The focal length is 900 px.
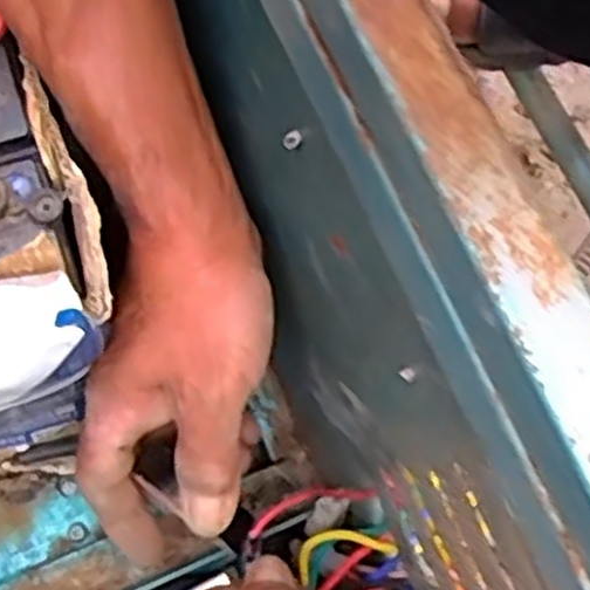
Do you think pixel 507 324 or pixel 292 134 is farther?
pixel 292 134

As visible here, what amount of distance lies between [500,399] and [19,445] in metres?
0.300

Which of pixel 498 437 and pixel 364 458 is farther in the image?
pixel 364 458

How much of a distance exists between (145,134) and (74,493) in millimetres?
239

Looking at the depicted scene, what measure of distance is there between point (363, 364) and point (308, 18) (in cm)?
15.6

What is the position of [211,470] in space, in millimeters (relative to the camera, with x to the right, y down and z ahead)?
(-31, 64, 334)

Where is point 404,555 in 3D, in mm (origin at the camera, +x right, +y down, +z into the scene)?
(44, 108, 396)

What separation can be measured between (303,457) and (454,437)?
195 millimetres

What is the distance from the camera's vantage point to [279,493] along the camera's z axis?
47.0cm

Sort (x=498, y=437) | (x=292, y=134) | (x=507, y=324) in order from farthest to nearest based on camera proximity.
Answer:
(x=292, y=134), (x=498, y=437), (x=507, y=324)

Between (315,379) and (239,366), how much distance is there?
0.311 feet

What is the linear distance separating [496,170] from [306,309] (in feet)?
0.619

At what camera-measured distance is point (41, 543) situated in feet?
1.530

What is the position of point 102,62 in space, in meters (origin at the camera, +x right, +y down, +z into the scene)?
(-0.064, -0.078, 0.293)

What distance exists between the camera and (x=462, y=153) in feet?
0.641

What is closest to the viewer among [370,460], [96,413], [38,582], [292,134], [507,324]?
[507,324]

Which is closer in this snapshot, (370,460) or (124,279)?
(124,279)

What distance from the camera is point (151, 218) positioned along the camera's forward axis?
320 millimetres

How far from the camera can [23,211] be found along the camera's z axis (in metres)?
0.321

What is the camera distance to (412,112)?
0.642 feet

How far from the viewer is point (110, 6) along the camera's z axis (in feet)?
0.945

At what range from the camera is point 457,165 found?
195mm

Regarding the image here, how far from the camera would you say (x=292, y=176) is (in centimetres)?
33.6
